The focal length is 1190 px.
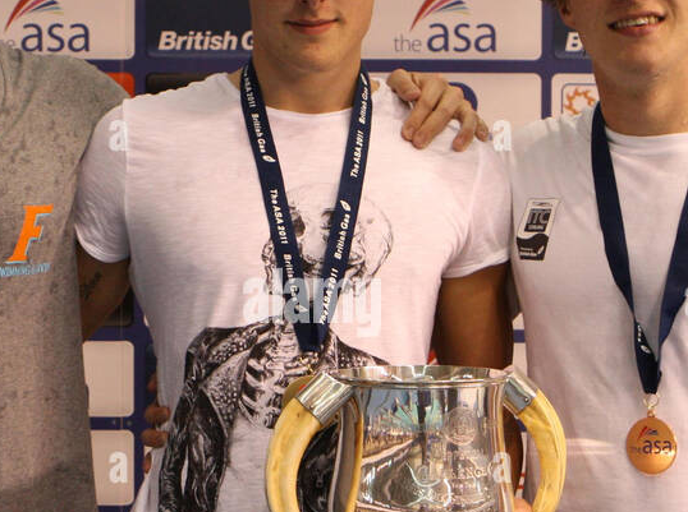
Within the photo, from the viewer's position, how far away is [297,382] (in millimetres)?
1618

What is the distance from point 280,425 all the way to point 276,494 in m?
0.09

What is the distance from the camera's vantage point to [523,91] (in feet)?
9.54

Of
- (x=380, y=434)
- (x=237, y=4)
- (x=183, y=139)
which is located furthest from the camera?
(x=237, y=4)

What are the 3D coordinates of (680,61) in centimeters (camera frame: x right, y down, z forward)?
(52, -30, 189)

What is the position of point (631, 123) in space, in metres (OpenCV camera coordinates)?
(0.45, -0.21, 1.92)

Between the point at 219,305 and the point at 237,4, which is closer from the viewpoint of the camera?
the point at 219,305

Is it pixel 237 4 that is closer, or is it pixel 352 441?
pixel 352 441

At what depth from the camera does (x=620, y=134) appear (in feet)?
6.37

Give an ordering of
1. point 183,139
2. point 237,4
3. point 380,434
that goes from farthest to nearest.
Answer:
point 237,4
point 183,139
point 380,434

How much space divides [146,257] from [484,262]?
529 mm

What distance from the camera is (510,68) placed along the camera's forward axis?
2909mm

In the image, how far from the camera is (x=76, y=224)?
189cm

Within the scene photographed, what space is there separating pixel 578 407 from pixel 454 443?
32cm

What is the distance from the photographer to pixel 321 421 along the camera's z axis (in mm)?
1550

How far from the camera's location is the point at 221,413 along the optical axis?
5.77 ft

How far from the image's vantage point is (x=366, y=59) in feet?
9.51

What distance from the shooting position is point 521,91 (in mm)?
2909

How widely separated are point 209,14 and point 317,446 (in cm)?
143

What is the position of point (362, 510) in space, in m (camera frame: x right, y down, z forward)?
(0.03, 0.34, 1.59)

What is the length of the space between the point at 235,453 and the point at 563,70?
5.00 feet

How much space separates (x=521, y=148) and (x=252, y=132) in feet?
1.50

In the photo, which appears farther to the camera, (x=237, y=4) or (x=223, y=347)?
(x=237, y=4)
